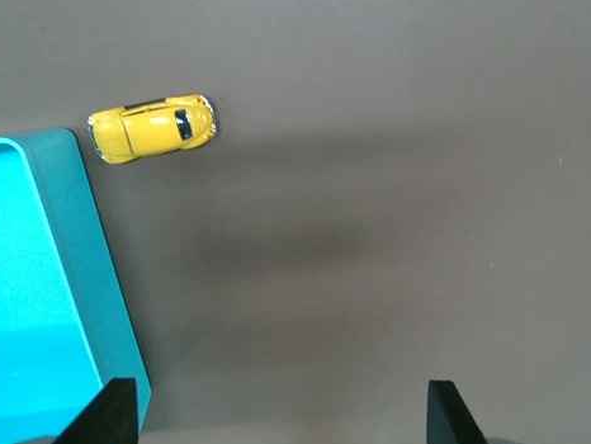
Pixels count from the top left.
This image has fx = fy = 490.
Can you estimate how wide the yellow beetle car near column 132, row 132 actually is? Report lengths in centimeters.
Width-wise, the yellow beetle car near column 132, row 132 comes in at 4.5 cm.
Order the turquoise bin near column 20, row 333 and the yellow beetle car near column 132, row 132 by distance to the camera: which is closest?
Of the turquoise bin near column 20, row 333 and the yellow beetle car near column 132, row 132, the lower depth value goes to the yellow beetle car.
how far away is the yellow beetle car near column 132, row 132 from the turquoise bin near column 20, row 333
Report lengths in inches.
The actual distance between the turquoise bin near column 20, row 333 and the yellow beetle car near column 132, row 132 is close to 10.3 in.
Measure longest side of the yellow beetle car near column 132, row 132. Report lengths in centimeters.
The span of the yellow beetle car near column 132, row 132 along its longest direction is 10.7 cm.
